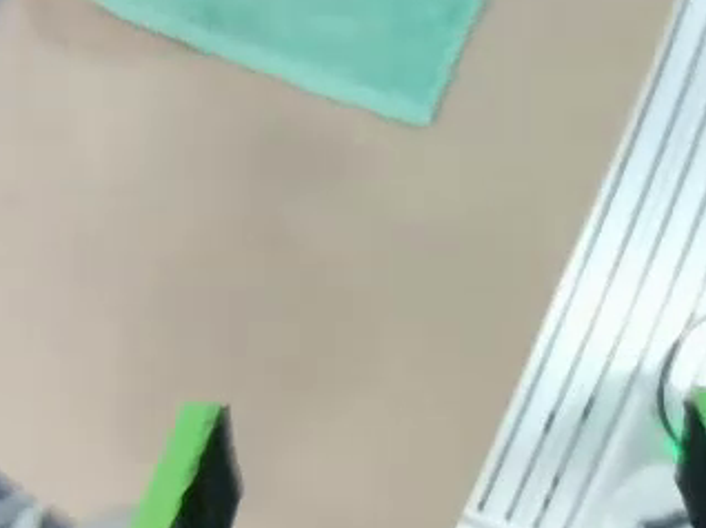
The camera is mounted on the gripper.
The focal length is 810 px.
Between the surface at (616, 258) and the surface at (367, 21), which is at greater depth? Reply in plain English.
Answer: I'd go with the surface at (616, 258).
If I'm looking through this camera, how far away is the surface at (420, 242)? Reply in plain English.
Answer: 65.5 cm or so.
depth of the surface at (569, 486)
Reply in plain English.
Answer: It's about 77.9 cm away.
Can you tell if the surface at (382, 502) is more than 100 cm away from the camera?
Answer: no
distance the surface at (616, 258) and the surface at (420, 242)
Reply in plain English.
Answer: Close to 22.8 cm.
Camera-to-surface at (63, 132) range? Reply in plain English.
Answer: 71.9 cm, roughly.
